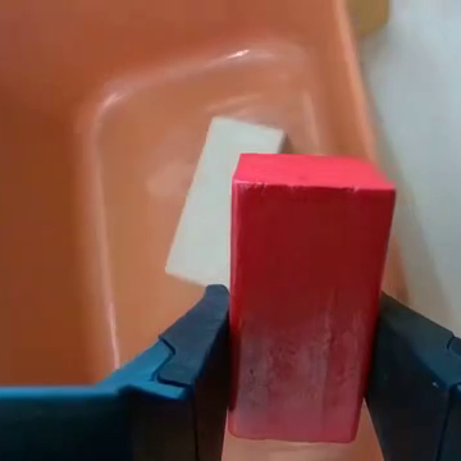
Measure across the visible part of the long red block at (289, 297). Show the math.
Physical span ≈ 2.8 cm
Edges: (229, 295), (379, 301)
Apparent span = √((379 − 229)² + (301 − 295)²) = 150 px
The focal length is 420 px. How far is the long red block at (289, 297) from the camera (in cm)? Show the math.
Distance from the camera = focal length × physical span / apparent span = 420 × 2.8 / 150 = 7.8 cm
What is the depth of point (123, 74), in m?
0.207
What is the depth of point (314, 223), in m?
0.073
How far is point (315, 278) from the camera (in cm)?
7.7
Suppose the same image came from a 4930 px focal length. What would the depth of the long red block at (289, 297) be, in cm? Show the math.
Distance from the camera = focal length × physical span / apparent span = 4930 × 2.8 / 150 = 92.0 cm
